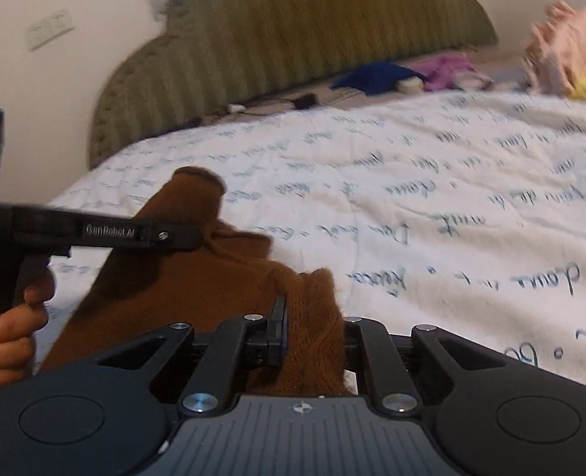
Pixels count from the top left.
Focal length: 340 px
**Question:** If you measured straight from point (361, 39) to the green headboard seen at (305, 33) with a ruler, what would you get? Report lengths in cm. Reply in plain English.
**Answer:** The segment joining point (361, 39) and the green headboard seen at (305, 33) has a length of 25.6 cm.

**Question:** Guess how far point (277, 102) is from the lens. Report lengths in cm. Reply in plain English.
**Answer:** The distance between the lens and point (277, 102) is 105.5 cm.

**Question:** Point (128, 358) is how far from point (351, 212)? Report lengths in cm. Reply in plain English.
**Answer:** The Euclidean distance from point (351, 212) to point (128, 358) measures 24.9 cm.

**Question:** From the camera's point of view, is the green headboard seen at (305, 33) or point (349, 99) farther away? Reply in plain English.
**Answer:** Between point (349, 99) and the green headboard seen at (305, 33), the more distant from the lens is the green headboard seen at (305, 33).

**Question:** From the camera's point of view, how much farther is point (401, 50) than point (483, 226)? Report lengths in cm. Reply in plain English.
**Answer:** In this image, point (401, 50) is behind point (483, 226) by roughly 105.9 cm.

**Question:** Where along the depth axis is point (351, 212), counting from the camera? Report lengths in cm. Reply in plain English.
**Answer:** Looking through the camera, point (351, 212) is about 29.8 cm away.

